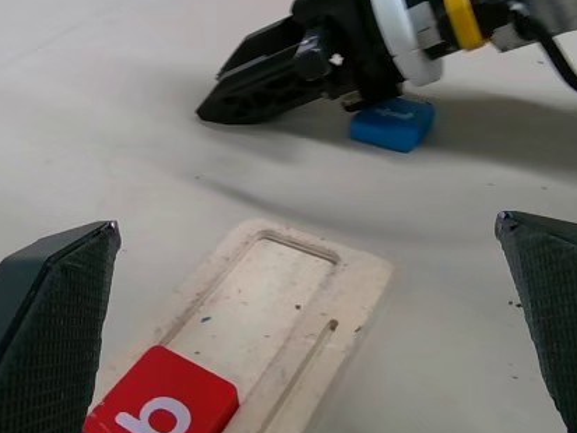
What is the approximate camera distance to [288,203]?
0.23 metres

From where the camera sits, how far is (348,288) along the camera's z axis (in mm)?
187

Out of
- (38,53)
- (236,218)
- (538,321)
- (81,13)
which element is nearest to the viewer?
(538,321)

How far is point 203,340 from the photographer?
6.83 inches

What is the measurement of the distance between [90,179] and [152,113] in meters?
0.06

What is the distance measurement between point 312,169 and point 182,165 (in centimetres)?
6.0

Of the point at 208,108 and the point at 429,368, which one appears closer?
the point at 429,368

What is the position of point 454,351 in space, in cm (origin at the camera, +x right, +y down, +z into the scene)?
(5.0, 4.0, 16.7)

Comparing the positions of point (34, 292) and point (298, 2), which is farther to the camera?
point (298, 2)

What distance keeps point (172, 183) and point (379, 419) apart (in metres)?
0.14

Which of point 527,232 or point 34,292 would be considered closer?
point 34,292

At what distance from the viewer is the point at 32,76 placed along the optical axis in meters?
0.34

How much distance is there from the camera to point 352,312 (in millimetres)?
179

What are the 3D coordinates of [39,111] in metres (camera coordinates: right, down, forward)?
(-0.140, -0.060, 0.300)

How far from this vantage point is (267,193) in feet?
0.77

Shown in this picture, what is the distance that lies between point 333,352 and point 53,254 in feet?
0.35

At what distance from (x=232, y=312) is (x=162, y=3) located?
32.7cm

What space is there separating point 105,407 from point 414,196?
0.14 metres

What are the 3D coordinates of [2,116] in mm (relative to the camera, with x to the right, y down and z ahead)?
(-161, -56, 299)

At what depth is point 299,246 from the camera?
0.669 ft

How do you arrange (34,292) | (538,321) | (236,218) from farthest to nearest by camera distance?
(236,218) > (538,321) > (34,292)

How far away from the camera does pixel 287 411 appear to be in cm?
15.3

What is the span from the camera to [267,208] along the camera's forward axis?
225mm
